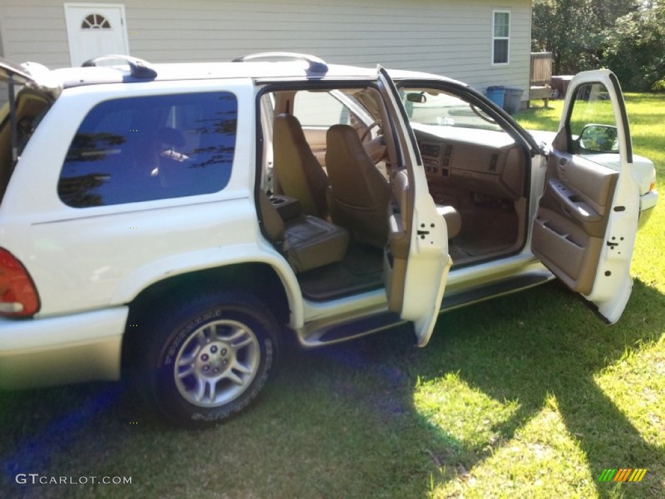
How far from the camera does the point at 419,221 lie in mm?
3023

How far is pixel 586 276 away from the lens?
337 centimetres

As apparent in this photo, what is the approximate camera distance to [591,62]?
2700cm

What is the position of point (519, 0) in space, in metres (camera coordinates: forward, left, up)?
(16.88, -5.34, 7.08)

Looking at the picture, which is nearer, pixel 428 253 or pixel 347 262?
pixel 428 253

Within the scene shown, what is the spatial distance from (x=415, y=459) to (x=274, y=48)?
961 cm

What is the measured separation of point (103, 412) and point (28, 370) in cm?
75

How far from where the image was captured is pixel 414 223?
3025 millimetres

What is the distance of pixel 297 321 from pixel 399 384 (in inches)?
28.9

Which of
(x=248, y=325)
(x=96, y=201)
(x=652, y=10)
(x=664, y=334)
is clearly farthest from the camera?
(x=652, y=10)

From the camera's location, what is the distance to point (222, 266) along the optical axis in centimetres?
286

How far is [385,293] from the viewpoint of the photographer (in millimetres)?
3498

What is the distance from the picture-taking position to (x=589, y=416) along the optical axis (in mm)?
3127

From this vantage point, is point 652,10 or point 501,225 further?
point 652,10

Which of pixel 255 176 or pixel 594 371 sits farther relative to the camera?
pixel 594 371

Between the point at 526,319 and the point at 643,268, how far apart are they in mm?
1513

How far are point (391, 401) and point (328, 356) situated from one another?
0.60 meters

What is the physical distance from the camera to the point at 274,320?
3.12m

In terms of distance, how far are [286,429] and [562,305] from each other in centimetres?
237

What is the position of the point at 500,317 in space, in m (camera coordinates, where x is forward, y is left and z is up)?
(4.20, -1.19, -0.48)

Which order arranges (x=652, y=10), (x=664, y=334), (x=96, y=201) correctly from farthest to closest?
(x=652, y=10) → (x=664, y=334) → (x=96, y=201)

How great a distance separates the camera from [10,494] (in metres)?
2.65

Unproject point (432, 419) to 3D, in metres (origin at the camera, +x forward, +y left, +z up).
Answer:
(3.12, -0.52, -0.89)
